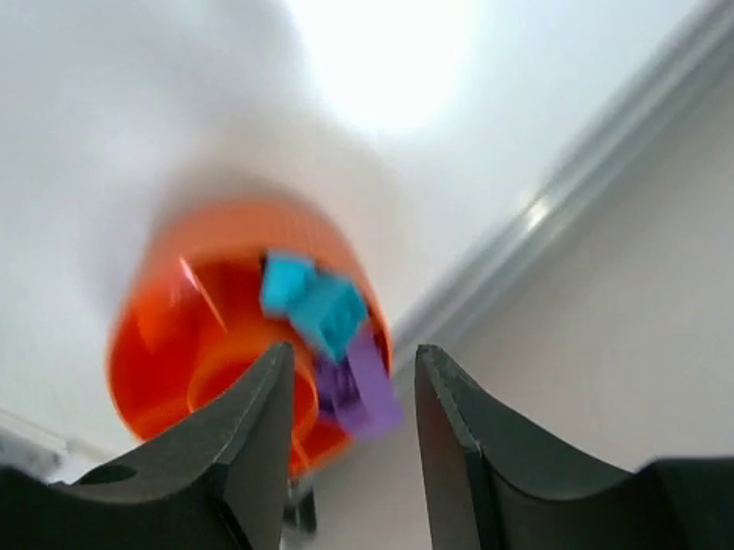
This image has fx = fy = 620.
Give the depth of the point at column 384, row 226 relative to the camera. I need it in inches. 15.8 in.
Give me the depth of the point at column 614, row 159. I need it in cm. 41.2 cm.
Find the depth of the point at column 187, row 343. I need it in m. 0.330 m.
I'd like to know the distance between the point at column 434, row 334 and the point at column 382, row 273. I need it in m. 0.069 m.
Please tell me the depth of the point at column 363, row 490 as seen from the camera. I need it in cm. 49.4 cm.
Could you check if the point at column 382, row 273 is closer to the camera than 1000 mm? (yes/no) Yes.
